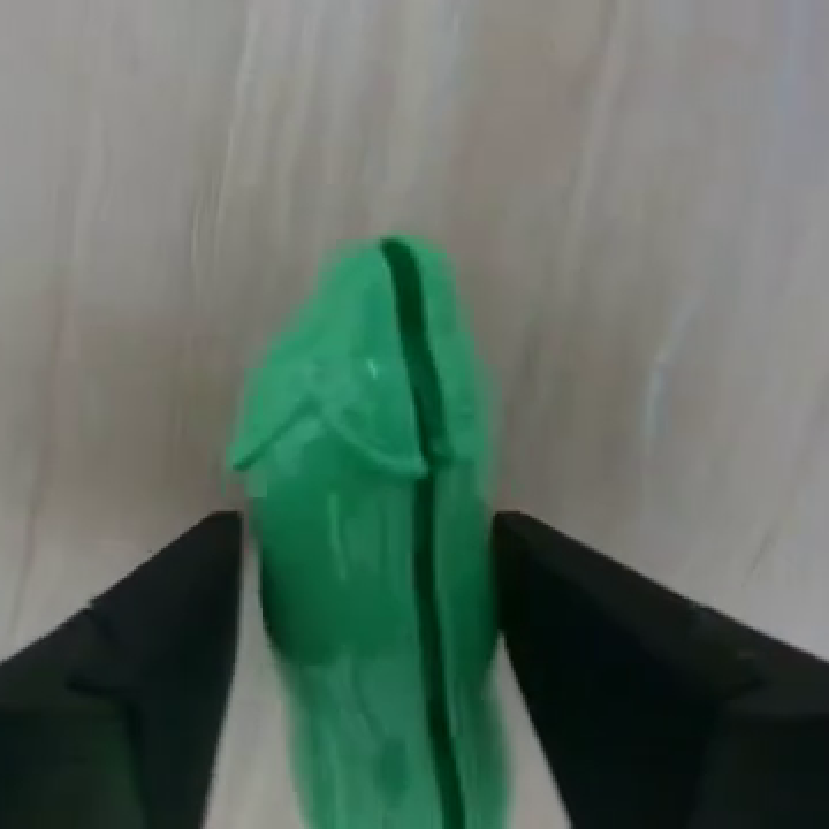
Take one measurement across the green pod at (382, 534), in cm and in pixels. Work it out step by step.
Actual size ≈ 3.1 cm
Edge pixels: (258, 541), (492, 529)
Size in pixels = √((492 - 258)² + (541 - 529)²) = 234 px
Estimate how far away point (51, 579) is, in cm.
11.5
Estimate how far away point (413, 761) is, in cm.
9.6
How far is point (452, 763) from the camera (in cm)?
9.7
